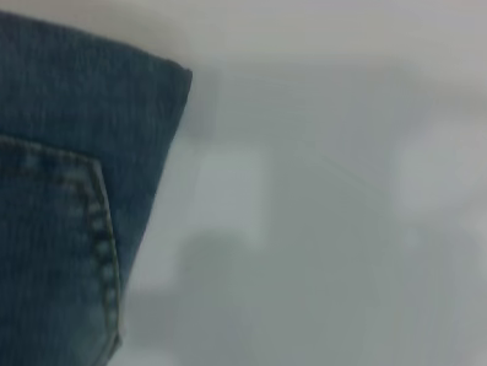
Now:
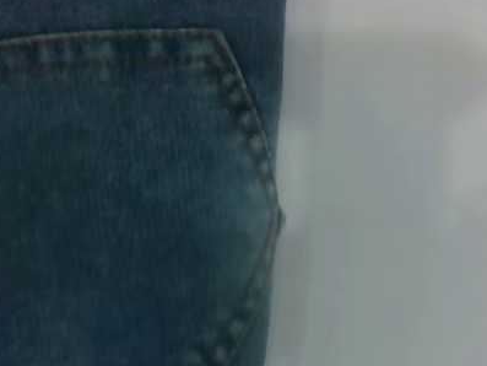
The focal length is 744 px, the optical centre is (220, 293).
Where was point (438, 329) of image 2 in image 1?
[366, 357]
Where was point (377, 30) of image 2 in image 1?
[287, 69]
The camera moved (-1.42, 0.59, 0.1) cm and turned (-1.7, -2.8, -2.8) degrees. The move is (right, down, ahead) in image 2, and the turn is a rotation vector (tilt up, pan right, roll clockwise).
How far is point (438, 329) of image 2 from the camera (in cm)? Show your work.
In image 1: (366, 357)
Lens distortion: small
Corrected for the turn = (366, 357) rotated by (1.7, 2.8, 2.8) degrees = (401, 343)
Shift in x = 401 - 438 = -37 px
Pixels from centre = 401 - 220 = 181 px
Depth = (focal length * move right - pixels from centre * move ahead) / shift = (744 * (-1.42) - 181 * 0.1) / (-37) = (-1056.48 - 18.1) / (-37) = -1074.58 / (-37) = 29.0 cm
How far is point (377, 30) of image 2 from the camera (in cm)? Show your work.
In image 1: (287, 69)
Lens distortion: small
Corrected for the turn = (287, 69) rotated by (1.7, 2.8, 2.8) degrees = (336, 48)
Shift in x = 336 - 377 = -41 px
Pixels from centre = 336 - 220 = 116 px
Depth = (focal length * move right - pixels from centre * move ahead) / shift = (744 * (-1.42) - 116 * 0.1) / (-41) = (-1056.48 - 11.6) / (-41) = -1068.08 / (-41) = 26.1 cm
